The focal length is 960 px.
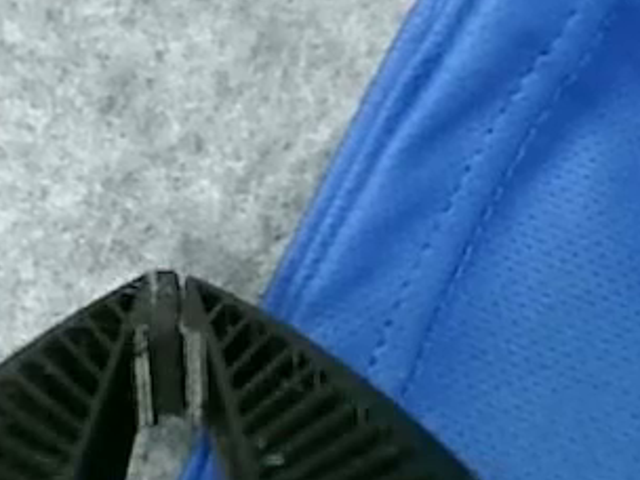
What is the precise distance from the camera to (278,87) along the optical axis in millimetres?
124

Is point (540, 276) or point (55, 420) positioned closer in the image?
point (55, 420)

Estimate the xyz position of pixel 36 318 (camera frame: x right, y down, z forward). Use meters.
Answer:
(-0.037, 0.011, 0.125)

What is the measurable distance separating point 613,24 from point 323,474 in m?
0.07

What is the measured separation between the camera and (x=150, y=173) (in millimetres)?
124

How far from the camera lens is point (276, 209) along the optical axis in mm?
126

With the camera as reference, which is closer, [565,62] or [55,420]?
[55,420]

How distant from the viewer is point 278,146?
12.5cm

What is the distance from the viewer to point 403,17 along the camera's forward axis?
12.4cm

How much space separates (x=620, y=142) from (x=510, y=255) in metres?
0.02

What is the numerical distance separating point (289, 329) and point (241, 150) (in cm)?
2.6

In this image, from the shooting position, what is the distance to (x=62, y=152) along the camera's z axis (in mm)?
122

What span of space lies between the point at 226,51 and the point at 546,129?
4.2cm

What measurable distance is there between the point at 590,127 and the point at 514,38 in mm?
17

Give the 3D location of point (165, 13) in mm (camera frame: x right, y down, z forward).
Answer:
(-20, -29, 120)

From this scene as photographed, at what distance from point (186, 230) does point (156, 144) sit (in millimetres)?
12

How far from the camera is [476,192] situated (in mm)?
123

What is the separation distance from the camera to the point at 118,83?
121 mm

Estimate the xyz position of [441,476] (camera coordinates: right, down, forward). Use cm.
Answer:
(1.1, 2.2, 9.4)

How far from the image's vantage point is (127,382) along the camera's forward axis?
0.11 meters
